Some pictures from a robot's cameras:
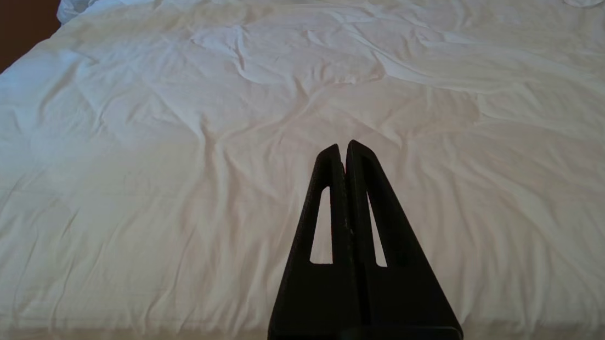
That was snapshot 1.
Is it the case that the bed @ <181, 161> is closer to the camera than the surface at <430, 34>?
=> Yes
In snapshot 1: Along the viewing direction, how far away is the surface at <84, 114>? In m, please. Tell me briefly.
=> Around 0.636 m.
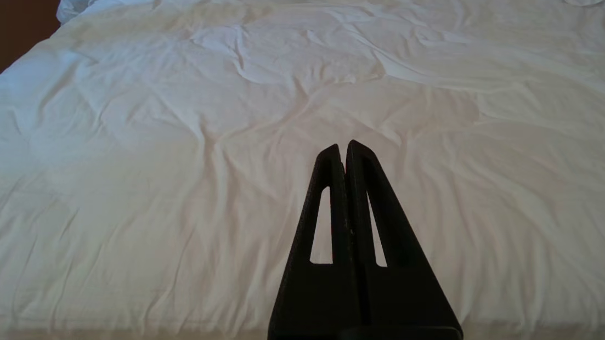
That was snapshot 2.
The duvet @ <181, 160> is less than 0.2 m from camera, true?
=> No
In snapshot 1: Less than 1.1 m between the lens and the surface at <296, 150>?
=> Yes
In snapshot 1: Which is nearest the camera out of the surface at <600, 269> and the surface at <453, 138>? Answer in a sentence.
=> It's the surface at <600, 269>.
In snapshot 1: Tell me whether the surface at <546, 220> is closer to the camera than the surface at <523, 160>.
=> Yes
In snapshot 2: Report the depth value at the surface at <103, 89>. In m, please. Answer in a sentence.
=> The camera is 0.695 m from the surface at <103, 89>.
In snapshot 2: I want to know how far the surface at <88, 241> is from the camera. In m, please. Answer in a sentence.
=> The camera is 0.448 m from the surface at <88, 241>.
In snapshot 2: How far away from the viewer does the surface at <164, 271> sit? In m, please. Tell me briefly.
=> 0.419 m from the camera.
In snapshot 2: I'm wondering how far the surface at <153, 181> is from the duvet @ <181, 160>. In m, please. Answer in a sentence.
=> They're about 0.051 m apart.
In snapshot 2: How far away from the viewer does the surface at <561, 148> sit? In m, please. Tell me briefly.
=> Approximately 0.525 m.
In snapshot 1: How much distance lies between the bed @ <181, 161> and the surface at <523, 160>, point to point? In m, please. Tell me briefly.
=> Just about 0.510 m.
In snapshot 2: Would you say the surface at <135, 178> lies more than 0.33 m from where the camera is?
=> Yes
